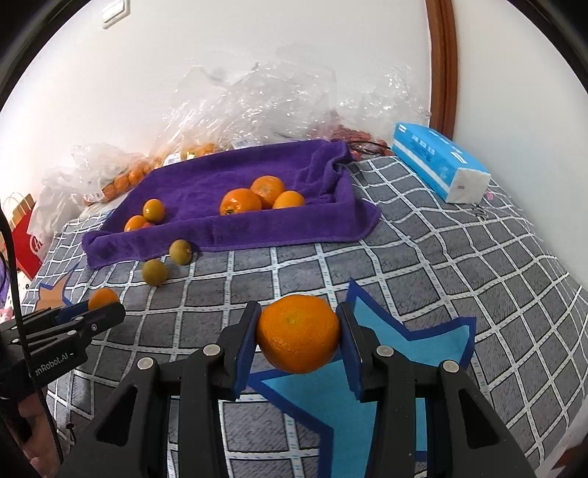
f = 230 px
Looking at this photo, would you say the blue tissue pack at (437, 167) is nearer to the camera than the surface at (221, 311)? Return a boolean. False
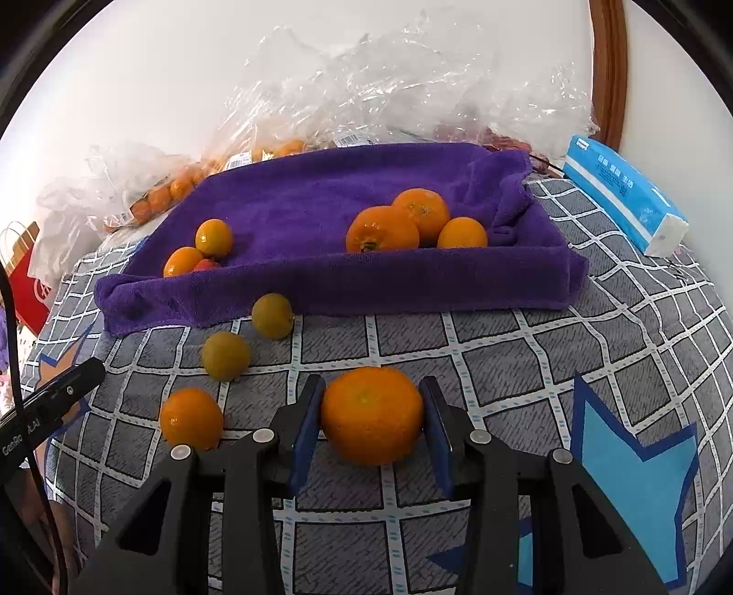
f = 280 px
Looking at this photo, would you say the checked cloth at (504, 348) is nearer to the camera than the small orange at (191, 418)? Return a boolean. False
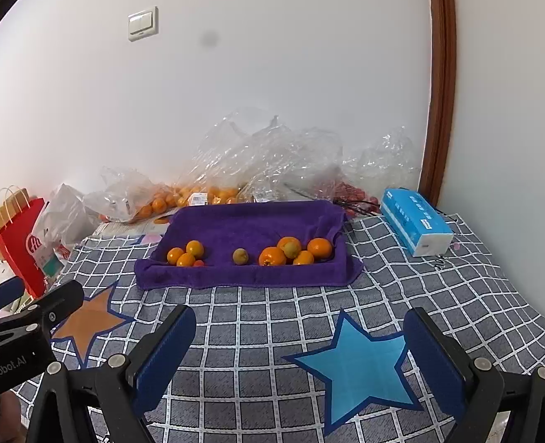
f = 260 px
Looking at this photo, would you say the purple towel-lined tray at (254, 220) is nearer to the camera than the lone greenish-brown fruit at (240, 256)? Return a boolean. False
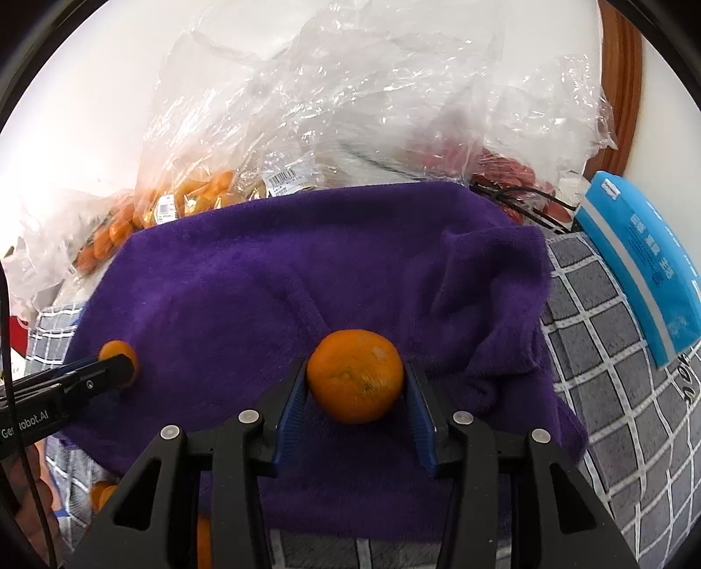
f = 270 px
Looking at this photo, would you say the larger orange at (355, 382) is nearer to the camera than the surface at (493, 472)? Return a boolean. False
